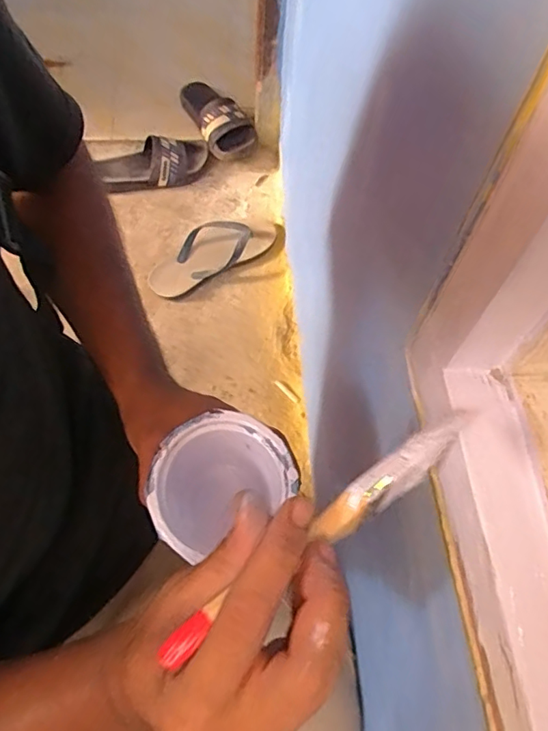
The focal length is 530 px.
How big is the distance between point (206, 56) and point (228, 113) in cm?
31.6

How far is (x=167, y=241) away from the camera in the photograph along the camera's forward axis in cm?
102.6

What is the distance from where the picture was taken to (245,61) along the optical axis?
1.300m

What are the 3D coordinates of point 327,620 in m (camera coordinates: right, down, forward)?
(0.021, 0.098, 0.204)

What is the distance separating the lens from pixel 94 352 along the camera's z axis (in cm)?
43.2

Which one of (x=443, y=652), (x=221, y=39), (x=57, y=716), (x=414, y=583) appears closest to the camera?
(x=57, y=716)

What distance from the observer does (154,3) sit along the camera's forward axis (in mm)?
1363

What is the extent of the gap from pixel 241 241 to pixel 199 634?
85.4cm

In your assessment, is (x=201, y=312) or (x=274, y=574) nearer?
(x=274, y=574)

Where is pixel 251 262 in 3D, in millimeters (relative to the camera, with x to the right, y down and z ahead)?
(-43, -193, 1002)

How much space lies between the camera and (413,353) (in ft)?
1.088

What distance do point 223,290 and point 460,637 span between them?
0.774 metres

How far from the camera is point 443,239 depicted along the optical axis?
293mm

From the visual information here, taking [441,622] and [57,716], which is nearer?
[57,716]

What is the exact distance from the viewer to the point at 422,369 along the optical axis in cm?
32.0

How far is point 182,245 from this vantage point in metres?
1.019

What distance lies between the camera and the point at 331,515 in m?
0.240

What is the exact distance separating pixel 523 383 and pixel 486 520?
76mm

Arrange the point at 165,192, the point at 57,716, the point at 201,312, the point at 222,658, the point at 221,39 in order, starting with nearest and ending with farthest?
the point at 222,658 → the point at 57,716 → the point at 201,312 → the point at 165,192 → the point at 221,39

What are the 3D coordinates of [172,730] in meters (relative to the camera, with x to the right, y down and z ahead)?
(-0.038, 0.138, 0.202)

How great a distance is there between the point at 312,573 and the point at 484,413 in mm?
127

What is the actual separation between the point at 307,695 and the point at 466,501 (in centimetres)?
12.3

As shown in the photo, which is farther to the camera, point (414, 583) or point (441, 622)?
point (414, 583)
